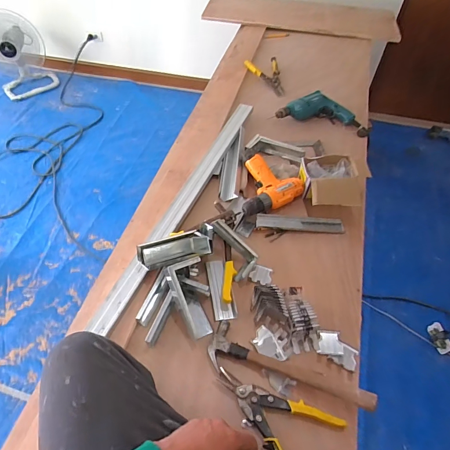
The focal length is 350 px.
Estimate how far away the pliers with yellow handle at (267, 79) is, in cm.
136.5
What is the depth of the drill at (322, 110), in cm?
120.9
